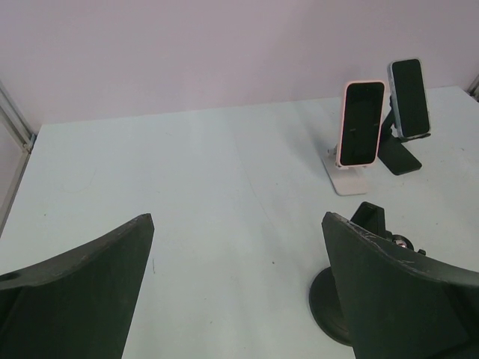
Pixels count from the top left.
How much length does the phone @ (405, 74) have? Roughly is fine. 148 mm.
